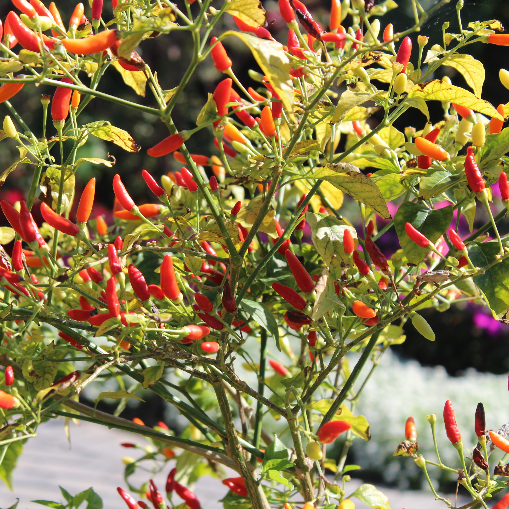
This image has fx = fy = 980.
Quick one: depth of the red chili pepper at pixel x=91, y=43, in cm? Roughly 54.1 centimetres.
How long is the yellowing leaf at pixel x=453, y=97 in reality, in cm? Roughly 6.2 centimetres.
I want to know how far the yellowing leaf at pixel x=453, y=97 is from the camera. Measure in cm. Roughly 64.2 centimetres.
